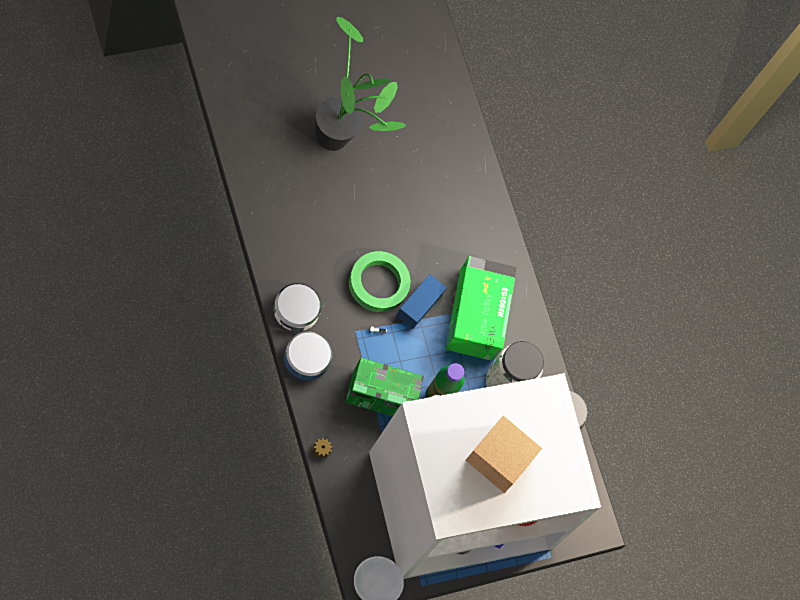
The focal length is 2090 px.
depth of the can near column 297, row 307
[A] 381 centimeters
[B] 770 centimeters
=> A
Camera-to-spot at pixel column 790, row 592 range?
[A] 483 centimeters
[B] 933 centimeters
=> A
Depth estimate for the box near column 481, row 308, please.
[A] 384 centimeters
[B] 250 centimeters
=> A
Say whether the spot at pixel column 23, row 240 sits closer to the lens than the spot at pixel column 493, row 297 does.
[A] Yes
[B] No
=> B
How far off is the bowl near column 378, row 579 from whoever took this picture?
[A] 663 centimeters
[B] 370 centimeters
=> B
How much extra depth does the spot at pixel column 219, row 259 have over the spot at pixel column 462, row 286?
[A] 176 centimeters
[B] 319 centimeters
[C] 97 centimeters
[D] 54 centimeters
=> C
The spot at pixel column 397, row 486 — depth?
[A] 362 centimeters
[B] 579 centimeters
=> A
